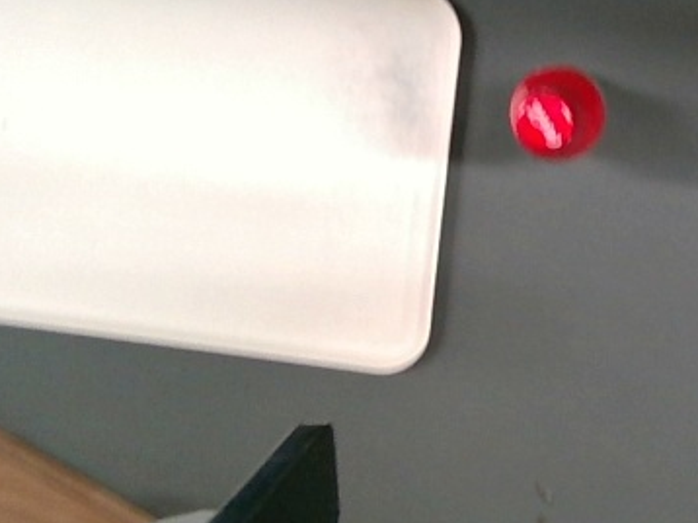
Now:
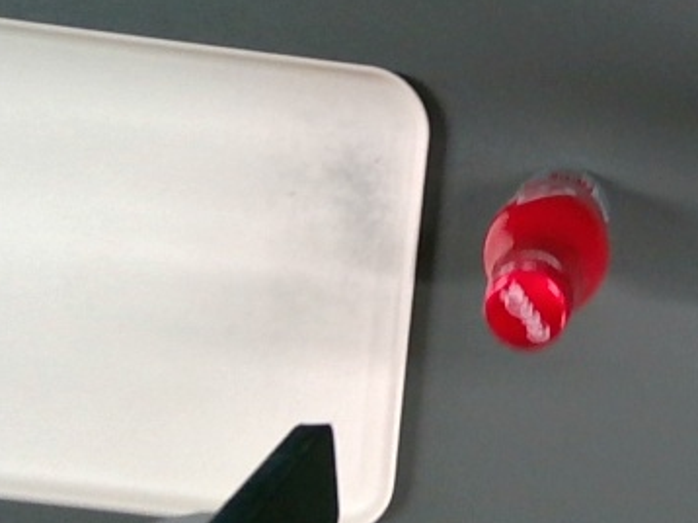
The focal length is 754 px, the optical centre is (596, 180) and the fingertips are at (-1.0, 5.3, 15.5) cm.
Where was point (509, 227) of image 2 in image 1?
[527, 118]
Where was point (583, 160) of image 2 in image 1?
[587, 65]
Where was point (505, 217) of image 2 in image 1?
[523, 110]
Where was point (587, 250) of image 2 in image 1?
[591, 139]
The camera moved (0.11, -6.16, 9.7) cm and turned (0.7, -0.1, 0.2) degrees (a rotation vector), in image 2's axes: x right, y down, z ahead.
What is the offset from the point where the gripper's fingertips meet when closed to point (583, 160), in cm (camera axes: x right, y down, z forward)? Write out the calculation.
In image 1: (587, 65)
Lens distortion: small
With the camera's turn undone = (587, 65) rotated by (-0.7, 0.1, -0.2) degrees = (588, 74)
Disparity in y = 74 - 160 = -86 px
Pixels from centre = 74 - 180 = -106 px
Depth = (focal length * move down - pixels from centre * move ahead) / disparity = (754 * (-6.16) - (-106) * 9.7) / (-86) = (-4644.64 - (-1028.2)) / (-86) = -3616.44 / (-86) = 42.1 cm
Right of the camera = (x - centre x) * depth / focal length = (583 - 596) * 42.1 / 754 = -0.7 cm
Down from the camera = (y - centre y) * depth / focal length = (160 - 180) * 42.1 / 754 = -1.1 cm
From the fingertips = (right, down, depth) - fingertips = (-0.7, -1.1, 42.1) - (-1.0, 5.3, 15.5) = (0.3, -6.4, 26.6) cm
Between the fingers? no
